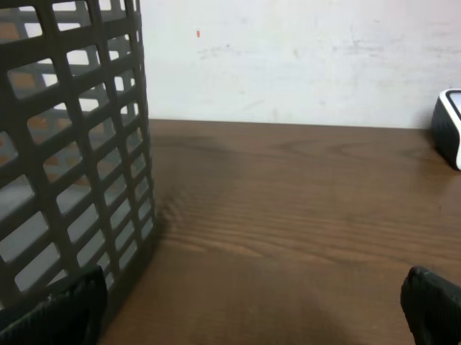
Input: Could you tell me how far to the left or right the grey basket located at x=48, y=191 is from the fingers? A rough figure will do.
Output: Close to 11 centimeters to the left.
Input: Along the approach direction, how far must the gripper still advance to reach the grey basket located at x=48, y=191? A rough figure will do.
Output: Approx. 7 centimeters.
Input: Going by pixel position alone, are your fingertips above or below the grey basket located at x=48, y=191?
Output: In the 2D image, the fingertips are below the grey basket located at x=48, y=191.
